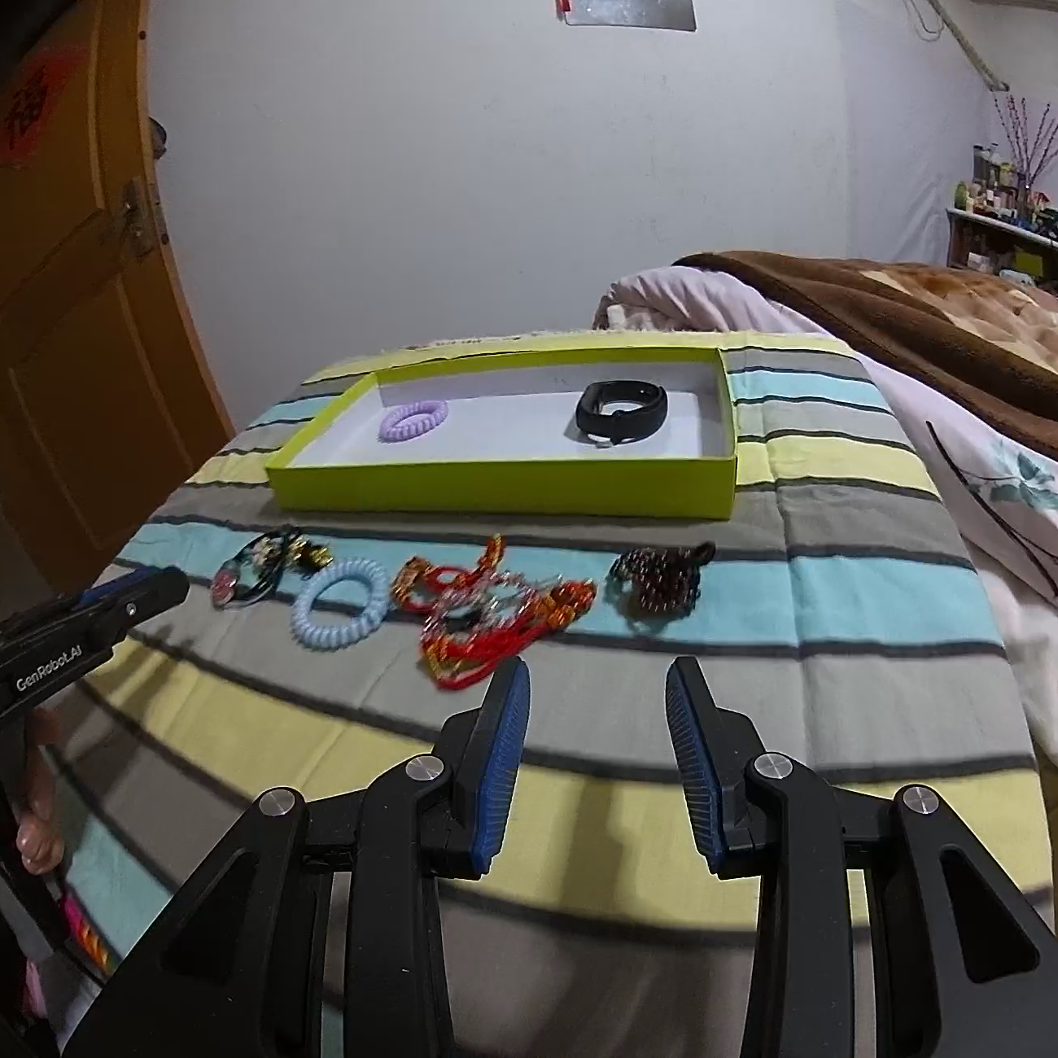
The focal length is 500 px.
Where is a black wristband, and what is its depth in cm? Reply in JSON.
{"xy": [636, 424], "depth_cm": 28.8}
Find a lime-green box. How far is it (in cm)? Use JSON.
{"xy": [509, 402], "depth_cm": 35.9}
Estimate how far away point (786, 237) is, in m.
1.362
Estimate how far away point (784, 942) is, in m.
0.043
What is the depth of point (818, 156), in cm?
118.9
